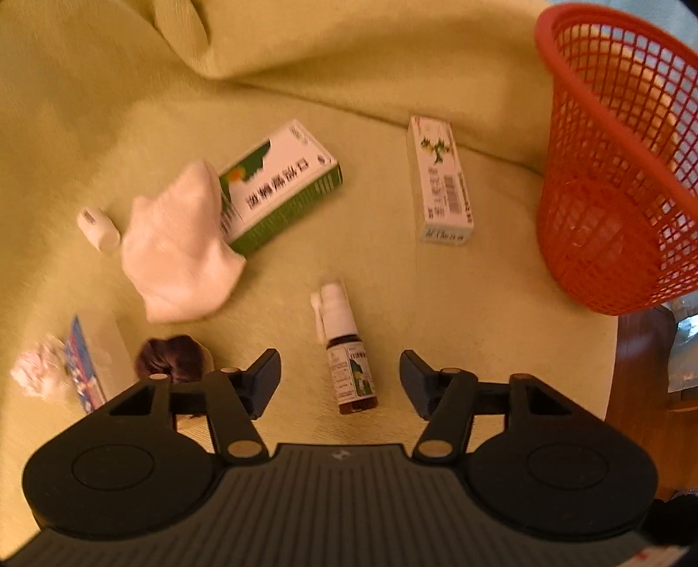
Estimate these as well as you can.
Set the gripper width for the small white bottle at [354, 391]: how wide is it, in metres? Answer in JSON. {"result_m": 0.022}
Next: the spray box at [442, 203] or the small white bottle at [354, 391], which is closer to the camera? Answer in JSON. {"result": "small white bottle"}
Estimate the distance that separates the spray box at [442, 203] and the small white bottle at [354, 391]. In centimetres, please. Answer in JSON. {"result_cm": 14.7}
